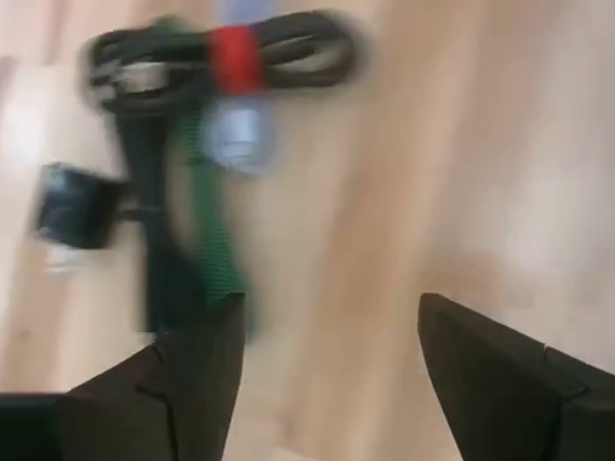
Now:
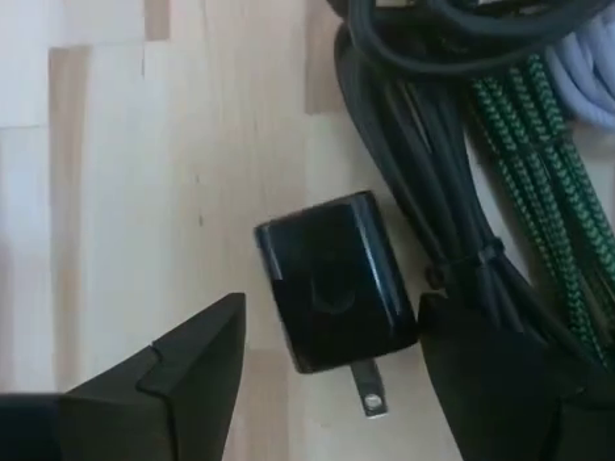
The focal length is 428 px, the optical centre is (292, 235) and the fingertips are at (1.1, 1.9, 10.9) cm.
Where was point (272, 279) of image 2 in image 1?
[51, 189]
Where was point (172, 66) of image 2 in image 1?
[51, 82]
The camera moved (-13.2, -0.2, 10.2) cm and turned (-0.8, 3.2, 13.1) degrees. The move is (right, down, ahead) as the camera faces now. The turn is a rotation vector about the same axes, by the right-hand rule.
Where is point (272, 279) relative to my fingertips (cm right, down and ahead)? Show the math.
Same point in image 1: (51, 189)
Lens distortion: small
Corrected for the turn = (51, 189) rotated by (0.8, -3.2, -13.1) degrees = (13, 242)
Disparity in x = 13 - 272 = -259 px
Pixels from centre = 13 - 292 = -279 px
Depth = (focal length × move right - pixels from centre × move ahead) / disparity = (428 × (-13.2) - (-279) × 10.2) / (-259) = (-5649.6 - (-2845.8)) / (-259) = -2803.8 / (-259) = 10.8 cm
Right of the camera = (x - centre x) × depth / focal length = (272 - 292) × 10.8 / 428 = -0.5 cm
Down from the camera = (y - centre y) × depth / focal length = (279 - 235) × 10.8 / 428 = 1.1 cm
Offset = (right, down, depth) - fingertips = (-0.5, 1.1, 10.8) - (1.1, 1.9, 10.9) = (-1.6, -0.8, -0.1) cm
Between the fingers? yes
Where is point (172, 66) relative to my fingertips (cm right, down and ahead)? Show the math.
Same point in image 1: (51, 82)
Lens distortion: small
Corrected for the turn = (51, 82) rotated by (0.8, -3.2, -13.1) degrees = (-13, 134)
Disparity in x = -13 - 172 = -185 px
Pixels from centre = -13 - 292 = -305 px
Depth = (focal length × move right - pixels from centre × move ahead) / disparity = (428 × (-13.2) - (-305) × 10.2) / (-185) = (-5649.6 - (-3111)) / (-185) = -2538.6 / (-185) = 13.7 cm
Right of the camera = (x - centre x) × depth / focal length = (172 - 292) × 13.7 / 428 = -3.8 cm
Down from the camera = (y - centre y) × depth / focal length = (66 - 235) × 13.7 / 428 = -5.4 cm
Offset = (right, down, depth) - fingertips = (-3.8, -5.4, 13.7) - (1.1, 1.9, 10.9) = (-4.9, -7.3, 2.8) cm
Between the fingers? no
